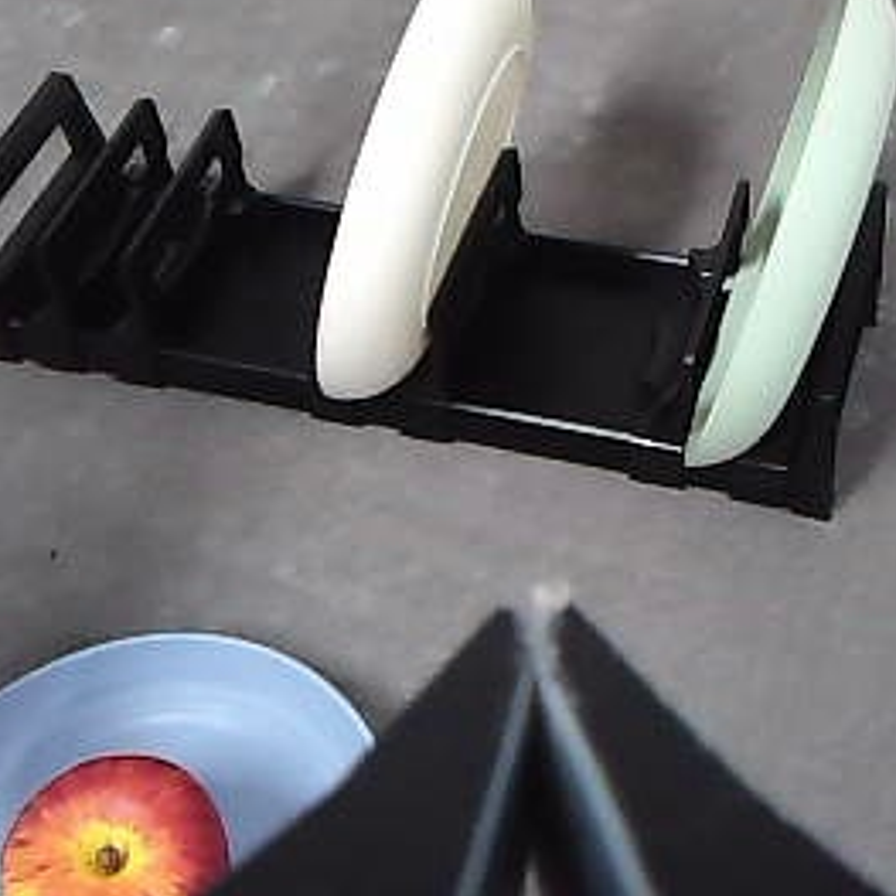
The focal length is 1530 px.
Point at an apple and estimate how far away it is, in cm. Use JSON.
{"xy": [117, 839], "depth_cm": 50.7}
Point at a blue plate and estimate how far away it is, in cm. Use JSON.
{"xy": [229, 710], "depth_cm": 58.6}
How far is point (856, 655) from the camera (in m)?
0.577
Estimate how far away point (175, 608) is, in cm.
62.5
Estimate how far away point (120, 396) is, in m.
0.698
